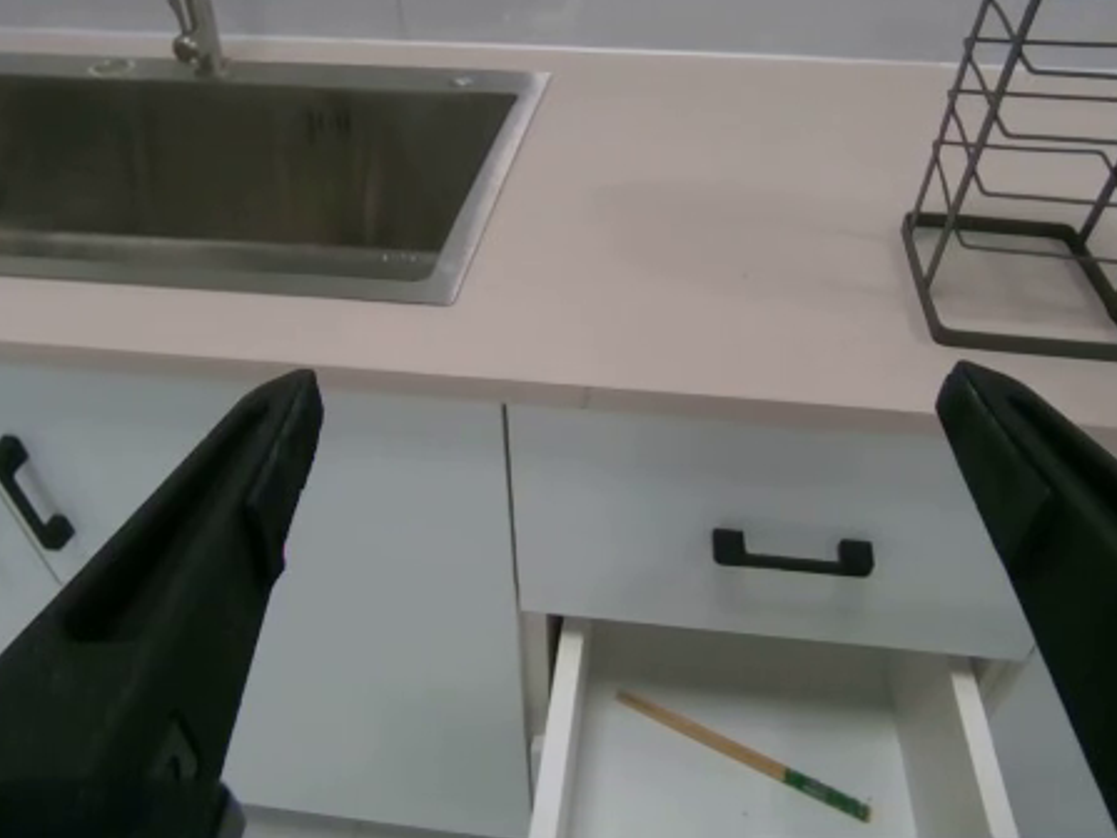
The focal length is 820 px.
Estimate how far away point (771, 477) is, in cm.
49.5
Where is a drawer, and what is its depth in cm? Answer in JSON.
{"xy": [866, 717], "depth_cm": 73.8}
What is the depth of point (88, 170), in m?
0.88
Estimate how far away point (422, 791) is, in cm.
81.5
